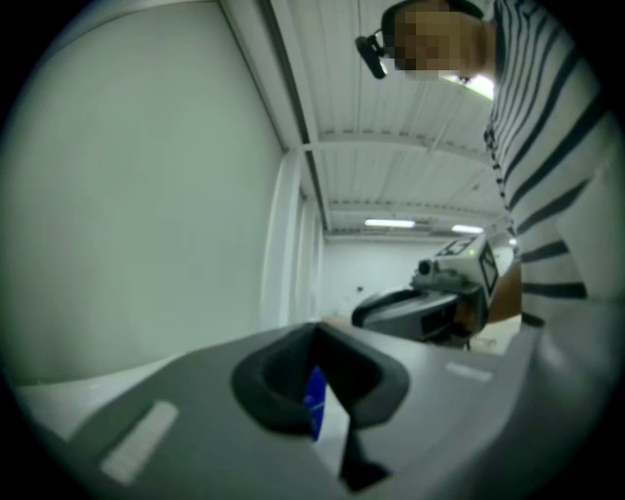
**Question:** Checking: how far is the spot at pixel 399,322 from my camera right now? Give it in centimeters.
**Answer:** 9.7 centimeters

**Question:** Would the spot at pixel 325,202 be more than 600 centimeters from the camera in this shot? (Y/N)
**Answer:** N

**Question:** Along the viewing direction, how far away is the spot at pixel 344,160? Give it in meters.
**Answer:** 1.934 meters

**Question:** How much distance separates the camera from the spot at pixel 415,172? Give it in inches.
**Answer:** 76.2 inches

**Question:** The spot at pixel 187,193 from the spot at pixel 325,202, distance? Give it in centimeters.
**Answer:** 244.6 centimeters

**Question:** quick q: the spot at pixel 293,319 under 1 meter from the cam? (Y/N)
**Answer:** N

